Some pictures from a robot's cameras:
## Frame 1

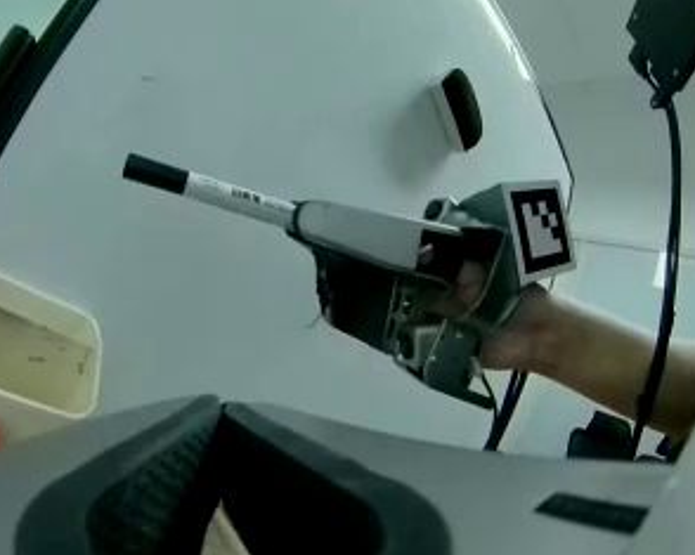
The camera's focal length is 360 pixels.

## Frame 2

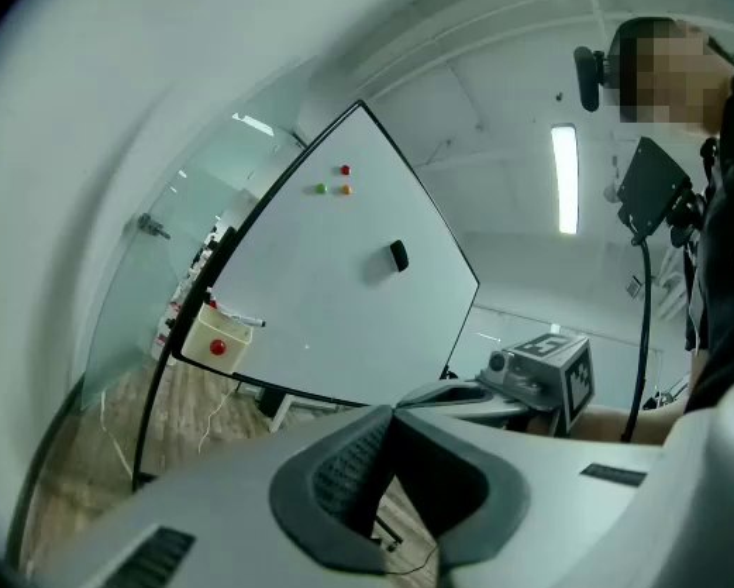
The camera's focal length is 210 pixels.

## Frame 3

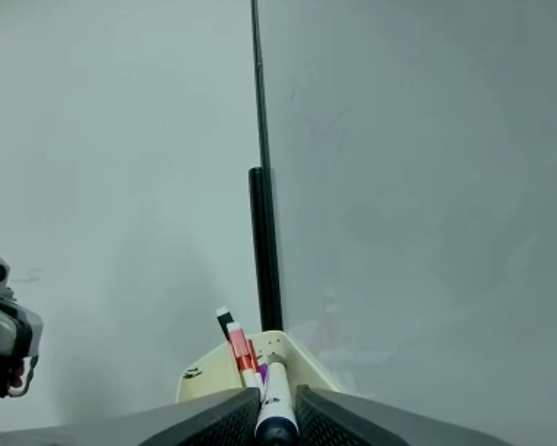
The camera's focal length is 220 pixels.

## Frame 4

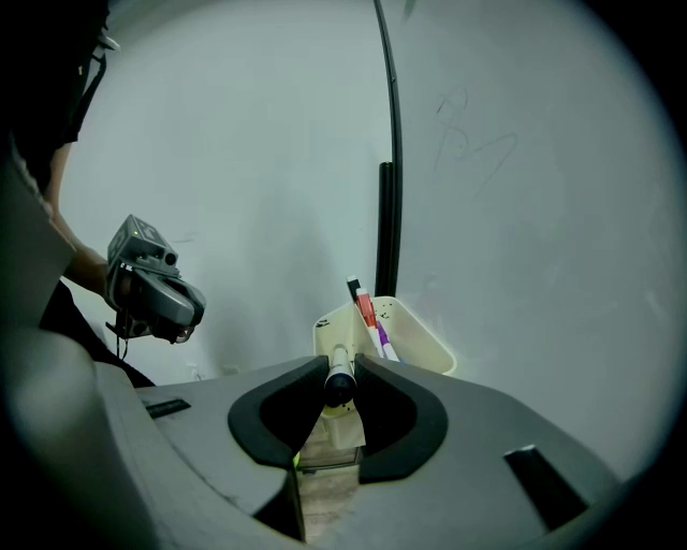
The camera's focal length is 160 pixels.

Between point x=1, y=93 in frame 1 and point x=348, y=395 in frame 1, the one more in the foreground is point x=1, y=93 in frame 1.
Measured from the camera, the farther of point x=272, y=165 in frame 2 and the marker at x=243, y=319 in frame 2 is point x=272, y=165 in frame 2.
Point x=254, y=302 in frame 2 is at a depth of 51.0 cm.
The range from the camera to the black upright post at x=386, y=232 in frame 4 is 20.0 cm.
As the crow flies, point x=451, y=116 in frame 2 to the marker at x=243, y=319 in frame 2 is 289.8 cm.
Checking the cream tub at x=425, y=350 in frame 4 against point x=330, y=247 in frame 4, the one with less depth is the cream tub at x=425, y=350 in frame 4.
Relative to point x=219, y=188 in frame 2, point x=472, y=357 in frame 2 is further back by 185.0 cm.
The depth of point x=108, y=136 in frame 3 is 58.2 cm.
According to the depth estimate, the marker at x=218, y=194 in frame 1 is 18.3 cm from the camera.
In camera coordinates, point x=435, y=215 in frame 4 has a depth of 12.2 cm.
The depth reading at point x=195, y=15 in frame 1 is 22.9 cm.
